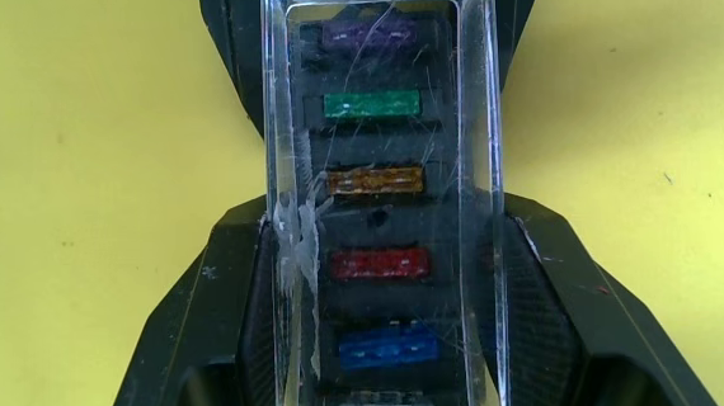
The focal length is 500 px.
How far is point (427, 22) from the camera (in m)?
0.092
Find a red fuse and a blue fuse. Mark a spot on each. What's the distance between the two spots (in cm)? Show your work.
Red fuse: pixel (394, 261), depth: about 9.0 cm
Blue fuse: pixel (390, 347), depth: about 8.9 cm
Difference in the image plane: about 1.5 cm
Depth difference = 9.0 - 8.9 = 0.1 cm
Straight-line distance = sqrt(difference in the image plane^2 + depth difference^2) = sqrt(1.5^2 + 0.1^2) = 1.5 cm
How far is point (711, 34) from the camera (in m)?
0.126
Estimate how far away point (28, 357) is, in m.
0.128
